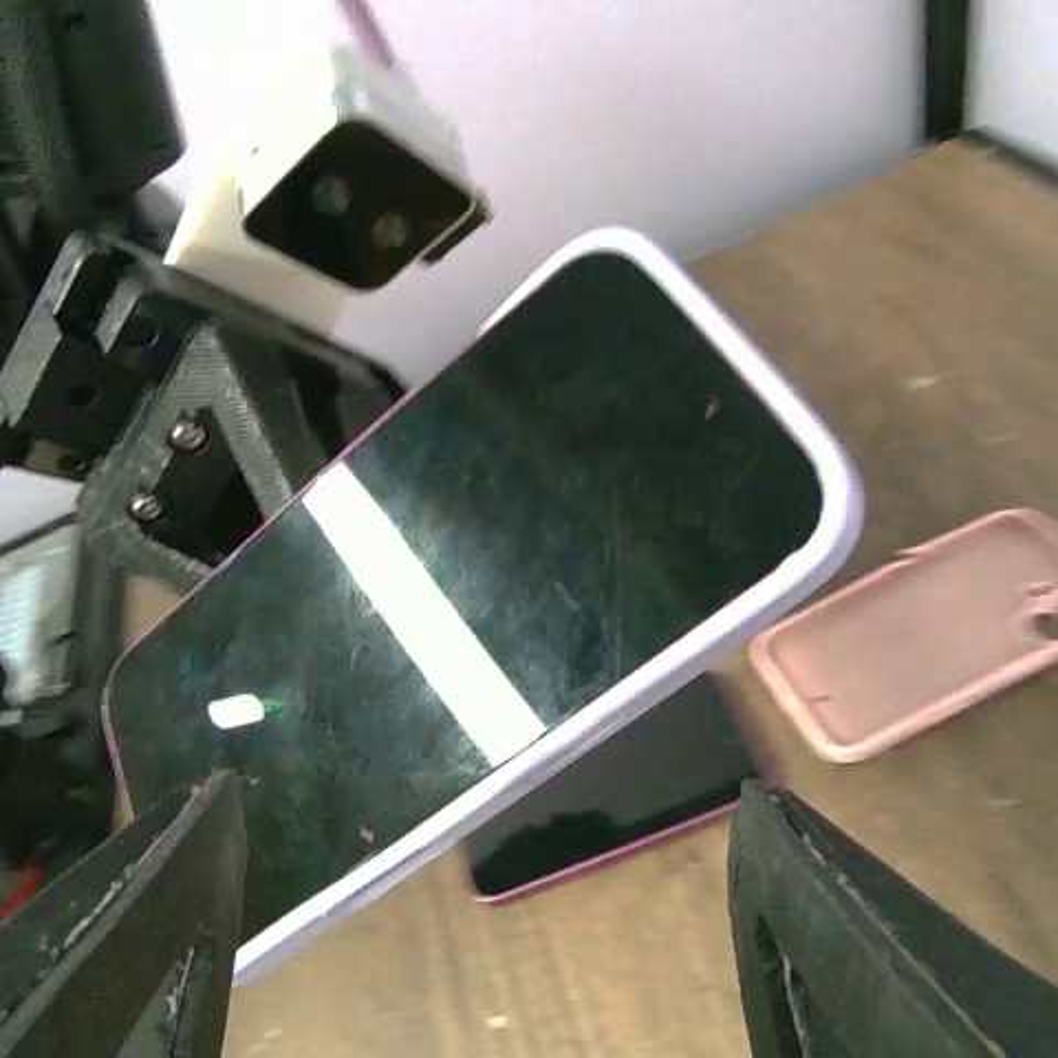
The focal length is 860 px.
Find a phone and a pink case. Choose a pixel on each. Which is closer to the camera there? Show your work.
Phone: at (574, 519), depth ≈ 13.7 cm
Pink case: at (995, 600), depth ≈ 39.8 cm
Compare the depths: 13.7 < 39.8
Answer: phone
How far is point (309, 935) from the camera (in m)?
0.143
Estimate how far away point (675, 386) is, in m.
0.133
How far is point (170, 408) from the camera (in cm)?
19.7
